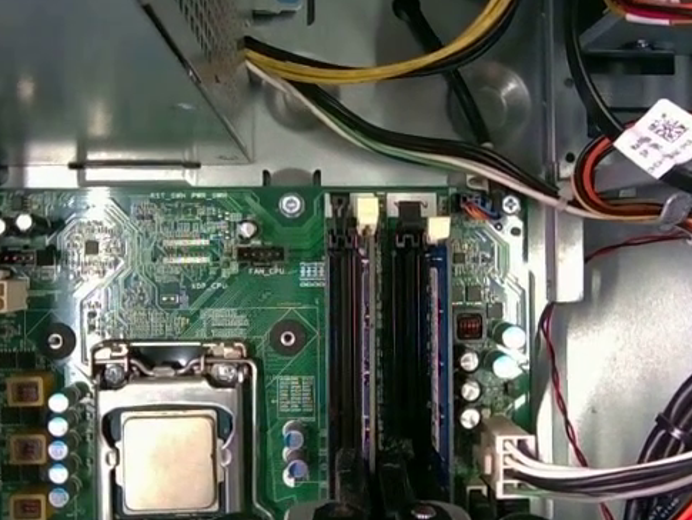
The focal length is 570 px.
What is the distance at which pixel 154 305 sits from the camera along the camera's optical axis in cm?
18.3

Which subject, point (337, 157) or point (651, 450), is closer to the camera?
point (651, 450)

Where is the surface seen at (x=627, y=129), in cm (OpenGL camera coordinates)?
(6.4, 3.0, -12.8)

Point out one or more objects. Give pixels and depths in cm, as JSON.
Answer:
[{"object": "silver square processor", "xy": [169, 462], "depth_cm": 17.8}]

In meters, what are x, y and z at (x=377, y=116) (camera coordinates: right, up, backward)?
(0.011, 0.050, -0.197)

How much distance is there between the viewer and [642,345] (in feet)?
0.69

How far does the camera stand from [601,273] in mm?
207

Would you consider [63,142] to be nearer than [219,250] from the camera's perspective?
Yes

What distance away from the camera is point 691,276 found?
211 millimetres

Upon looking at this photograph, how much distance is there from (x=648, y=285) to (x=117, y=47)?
7.76 inches

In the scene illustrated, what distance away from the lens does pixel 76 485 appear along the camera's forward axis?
0.18 meters

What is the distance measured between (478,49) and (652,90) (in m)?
0.09

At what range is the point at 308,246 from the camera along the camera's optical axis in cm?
18.6

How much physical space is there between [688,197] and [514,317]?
62 millimetres

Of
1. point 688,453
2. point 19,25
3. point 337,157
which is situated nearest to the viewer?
point 19,25

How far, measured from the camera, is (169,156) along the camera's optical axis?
179 millimetres

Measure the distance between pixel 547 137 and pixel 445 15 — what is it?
0.06 meters

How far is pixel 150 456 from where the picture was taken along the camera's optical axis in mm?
178
